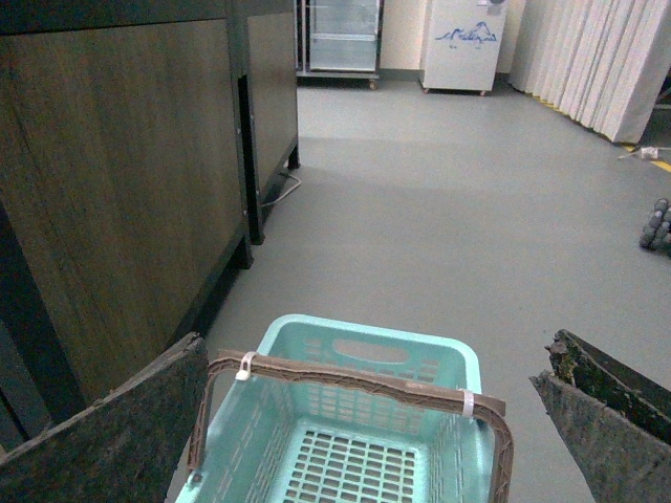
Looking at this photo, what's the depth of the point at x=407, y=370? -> About 0.609 m from the camera.
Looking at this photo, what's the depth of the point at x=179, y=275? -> About 0.684 m from the camera.
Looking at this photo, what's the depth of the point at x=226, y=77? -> About 0.870 m from the camera.
